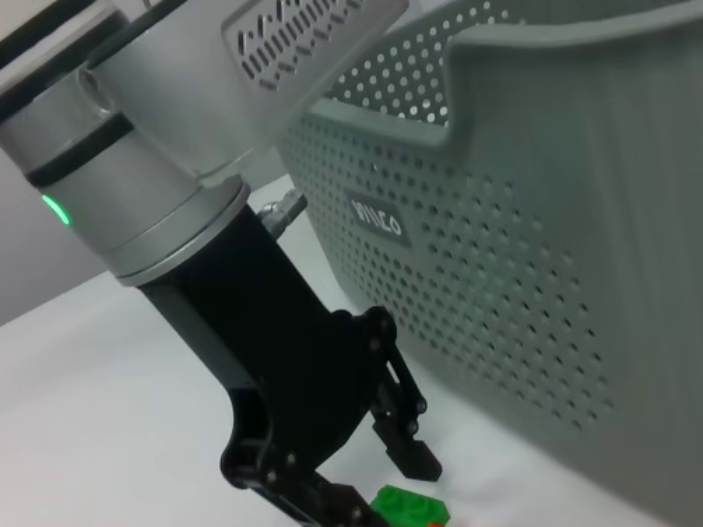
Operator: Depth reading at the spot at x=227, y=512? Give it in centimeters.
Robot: around 40.6cm
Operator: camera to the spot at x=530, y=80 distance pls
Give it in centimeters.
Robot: around 22.8cm
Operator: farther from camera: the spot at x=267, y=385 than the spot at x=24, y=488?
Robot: no
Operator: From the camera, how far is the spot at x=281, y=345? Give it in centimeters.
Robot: around 28.4cm
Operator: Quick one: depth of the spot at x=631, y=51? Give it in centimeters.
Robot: around 20.0cm
